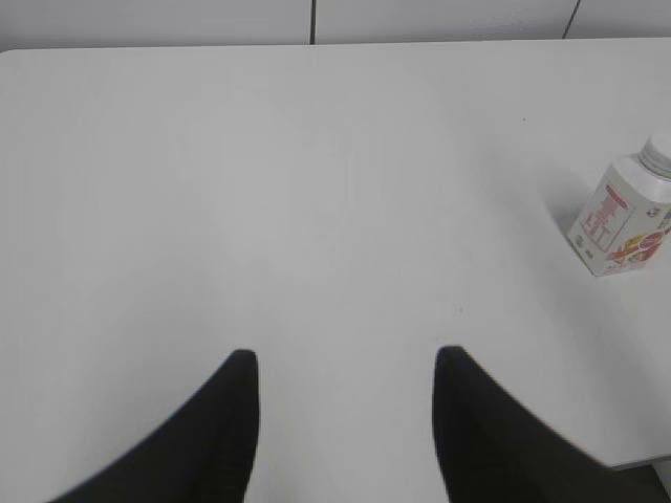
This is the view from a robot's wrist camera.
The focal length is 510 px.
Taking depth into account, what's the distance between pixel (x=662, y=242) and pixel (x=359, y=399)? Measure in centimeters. Just about 28.5 centimeters.
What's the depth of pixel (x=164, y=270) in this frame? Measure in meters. Its depth is about 0.448 meters.
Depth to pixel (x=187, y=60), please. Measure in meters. Maybe 0.680 meters.
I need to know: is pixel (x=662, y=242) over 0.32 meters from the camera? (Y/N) Y.
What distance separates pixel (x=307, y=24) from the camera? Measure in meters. I'd estimate 0.702 meters.
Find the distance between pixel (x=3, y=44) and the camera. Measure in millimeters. About 675 millimeters.
